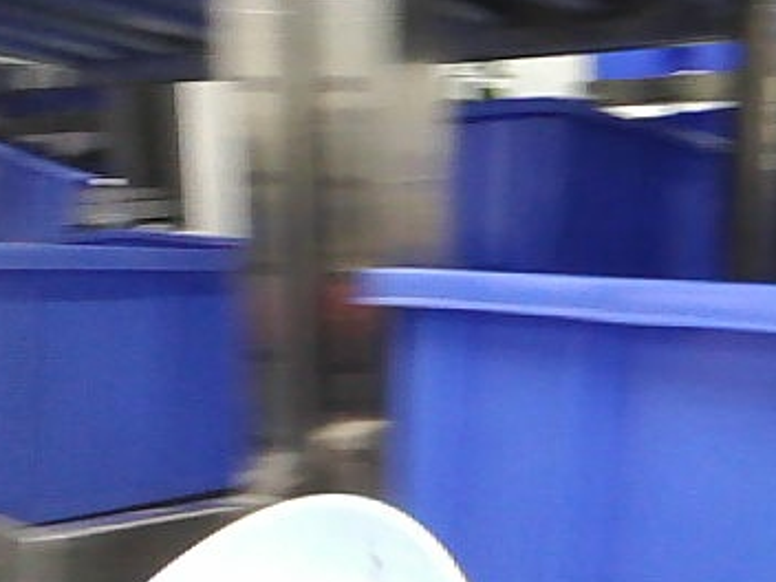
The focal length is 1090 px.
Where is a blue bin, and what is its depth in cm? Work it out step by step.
Position in the image: (29, 382)
Opposite edges: (17, 519), (24, 245)
Span in the image = sqrt((24 - 17)**2 + (519 - 245)**2) = 274 px
True span ~ 15.1 cm
Depth = focal length * true span / span in the image = 1090 * 15.1 / 274 = 60.1 cm
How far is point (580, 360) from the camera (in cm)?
41.2
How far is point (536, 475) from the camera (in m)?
0.43
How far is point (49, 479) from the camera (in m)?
0.61
